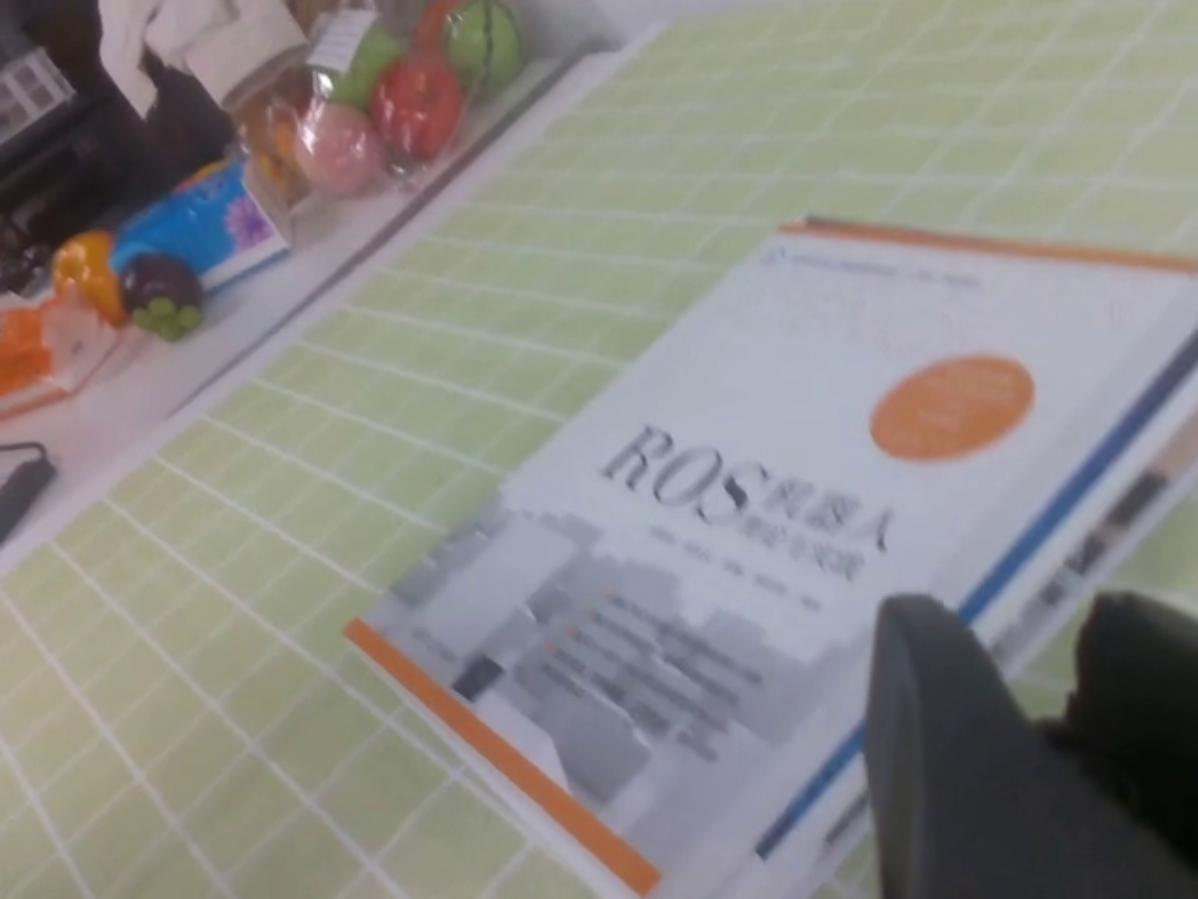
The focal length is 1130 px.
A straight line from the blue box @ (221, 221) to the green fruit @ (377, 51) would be 199 millimetres long.
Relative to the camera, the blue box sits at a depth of 954 millimetres.
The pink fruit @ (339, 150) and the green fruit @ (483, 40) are 172 millimetres apart.
